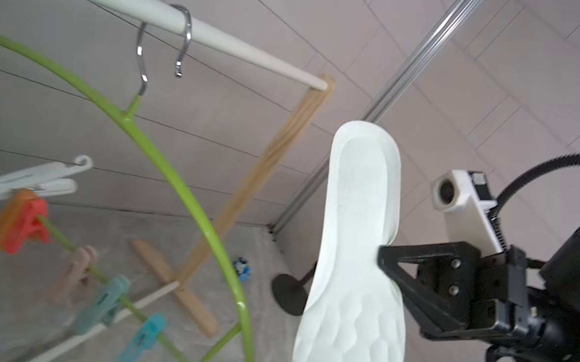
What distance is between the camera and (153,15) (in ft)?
0.67

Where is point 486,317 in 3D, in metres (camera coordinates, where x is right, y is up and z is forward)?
(0.143, -0.093, 0.210)

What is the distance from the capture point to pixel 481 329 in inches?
8.36

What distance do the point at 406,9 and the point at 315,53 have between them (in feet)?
0.73

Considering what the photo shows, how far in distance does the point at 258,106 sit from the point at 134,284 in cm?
38.7

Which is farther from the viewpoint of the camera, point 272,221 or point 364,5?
point 272,221

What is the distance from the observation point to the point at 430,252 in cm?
24.5

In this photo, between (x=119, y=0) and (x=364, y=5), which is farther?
(x=364, y=5)

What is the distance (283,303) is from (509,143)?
2.013ft

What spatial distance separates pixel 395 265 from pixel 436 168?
1.911 ft

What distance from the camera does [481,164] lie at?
2.236 feet

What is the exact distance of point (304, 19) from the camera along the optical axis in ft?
2.04

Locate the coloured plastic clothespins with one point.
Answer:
[105,306]

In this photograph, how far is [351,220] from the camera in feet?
0.81

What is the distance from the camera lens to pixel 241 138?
0.75 metres

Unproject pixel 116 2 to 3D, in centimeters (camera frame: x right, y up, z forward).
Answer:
(-8.1, 7.9, 18.7)

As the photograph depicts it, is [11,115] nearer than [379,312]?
No

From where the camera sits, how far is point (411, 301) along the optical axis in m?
0.24
